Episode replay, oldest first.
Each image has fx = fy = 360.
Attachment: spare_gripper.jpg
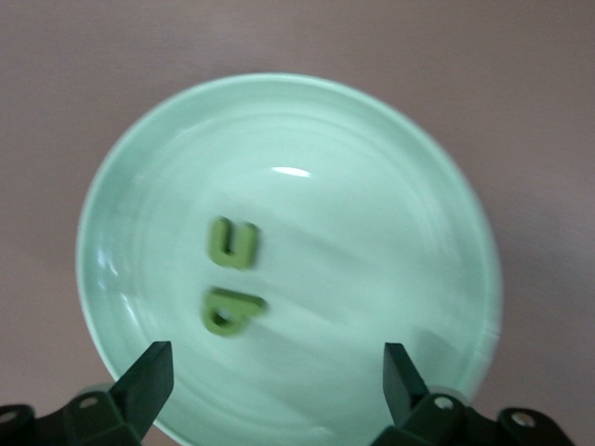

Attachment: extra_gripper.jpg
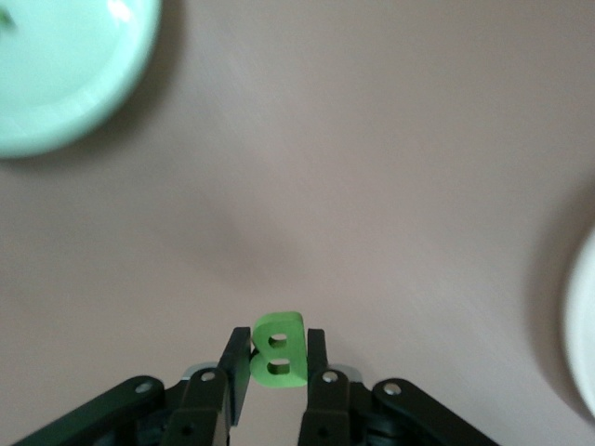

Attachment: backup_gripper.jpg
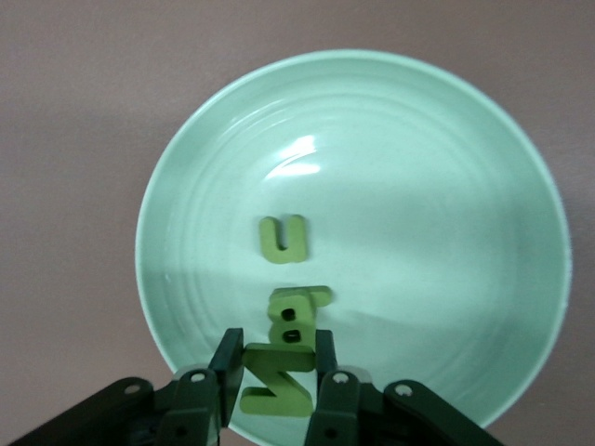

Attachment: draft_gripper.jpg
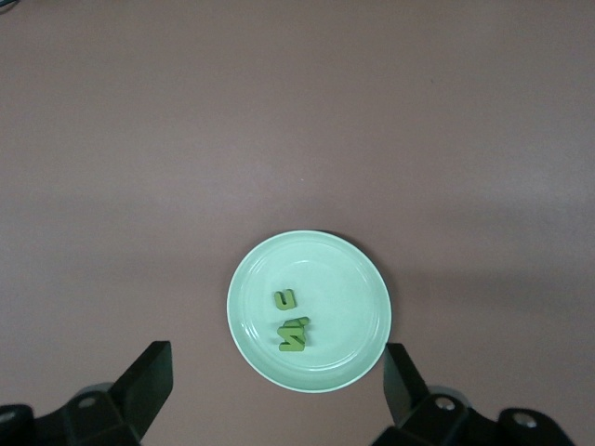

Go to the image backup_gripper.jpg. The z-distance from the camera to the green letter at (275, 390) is 15 cm.
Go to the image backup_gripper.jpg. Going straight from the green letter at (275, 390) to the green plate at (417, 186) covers 11 cm.
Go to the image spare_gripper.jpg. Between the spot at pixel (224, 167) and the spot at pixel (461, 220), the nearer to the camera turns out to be the spot at pixel (461, 220).
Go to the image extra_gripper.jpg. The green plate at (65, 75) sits 24 cm from the camera.
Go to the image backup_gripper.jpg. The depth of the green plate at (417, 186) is 18 cm.
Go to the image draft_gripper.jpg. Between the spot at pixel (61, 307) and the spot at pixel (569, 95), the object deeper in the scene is the spot at pixel (61, 307).
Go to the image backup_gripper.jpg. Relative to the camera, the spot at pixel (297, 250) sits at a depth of 18 cm.
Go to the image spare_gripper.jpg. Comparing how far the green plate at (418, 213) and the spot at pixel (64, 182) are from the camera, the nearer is the green plate at (418, 213).
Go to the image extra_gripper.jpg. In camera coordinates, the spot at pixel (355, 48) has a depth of 24 cm.
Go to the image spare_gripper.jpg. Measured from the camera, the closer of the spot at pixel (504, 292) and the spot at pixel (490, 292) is the spot at pixel (490, 292).
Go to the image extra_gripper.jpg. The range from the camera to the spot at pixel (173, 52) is 24 cm.
